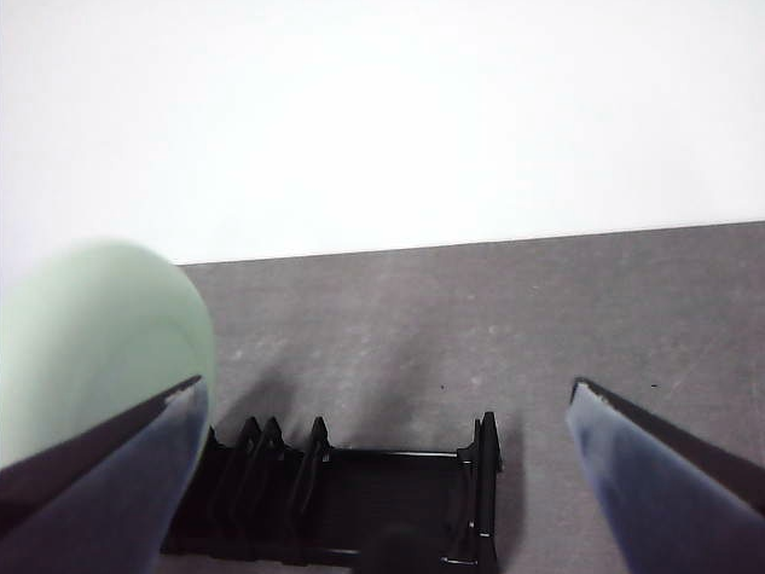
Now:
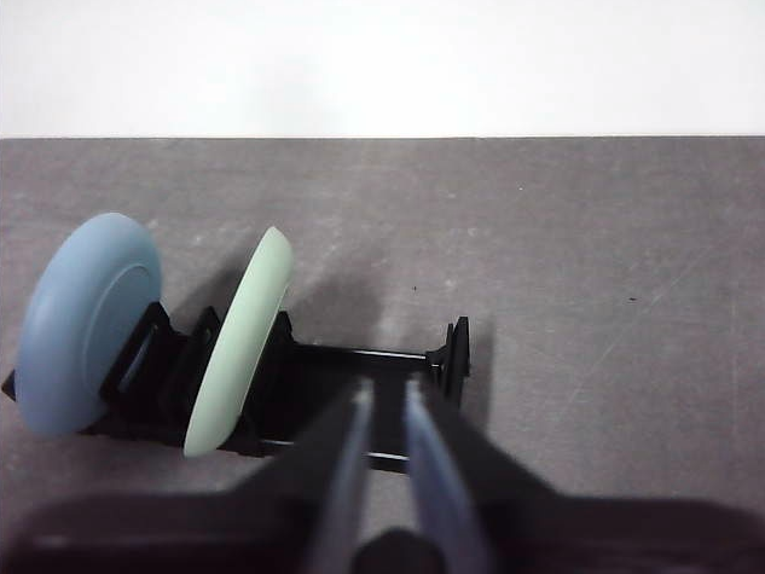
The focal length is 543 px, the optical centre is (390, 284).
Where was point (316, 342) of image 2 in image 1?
[351, 446]
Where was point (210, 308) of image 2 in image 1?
[252, 419]
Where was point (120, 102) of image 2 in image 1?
[167, 235]
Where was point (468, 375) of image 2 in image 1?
[500, 471]
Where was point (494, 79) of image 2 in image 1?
[500, 190]
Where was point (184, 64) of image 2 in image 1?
[224, 200]
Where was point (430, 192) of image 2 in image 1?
[451, 295]
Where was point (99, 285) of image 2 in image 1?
hidden
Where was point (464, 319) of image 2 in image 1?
[490, 414]
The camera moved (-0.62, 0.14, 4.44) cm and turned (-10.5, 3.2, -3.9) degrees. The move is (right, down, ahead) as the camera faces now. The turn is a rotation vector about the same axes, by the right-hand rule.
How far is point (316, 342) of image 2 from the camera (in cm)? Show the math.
Match in image 1: (351, 446)
Lens distortion: small
Without the rotation = (351, 446) rotated by (10.5, -3.2, 3.9) degrees = (315, 339)
Disparity in y = 339 - 342 = -3 px, too small to triangulate
Depth ≈ 57.1 cm
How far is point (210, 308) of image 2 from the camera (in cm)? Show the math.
Match in image 1: (252, 419)
Lens distortion: small
Without the rotation = (252, 419) rotated by (10.5, -3.2, 3.9) degrees = (218, 308)
Disparity in x = 218 - 210 = 8 px, too small to triangulate
Depth ≈ 51.9 cm
